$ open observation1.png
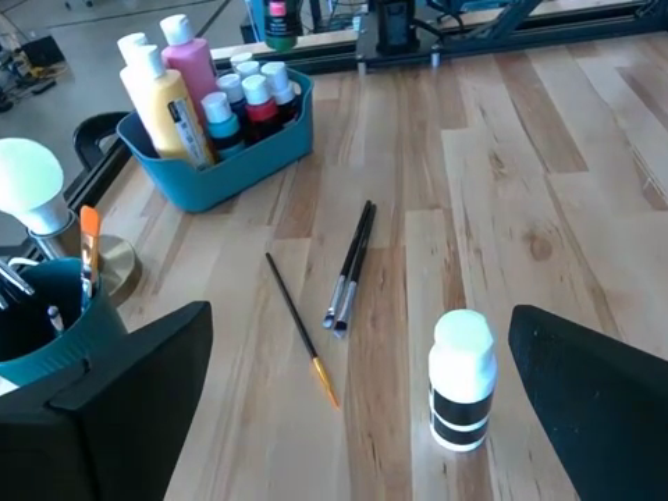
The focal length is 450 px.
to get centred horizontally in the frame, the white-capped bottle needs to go left.
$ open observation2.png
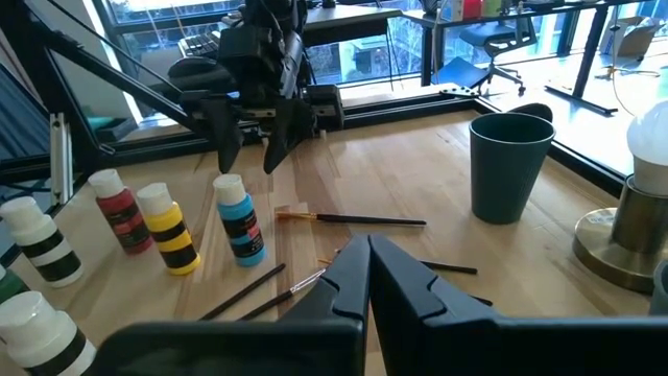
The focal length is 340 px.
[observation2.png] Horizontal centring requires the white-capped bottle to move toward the right.
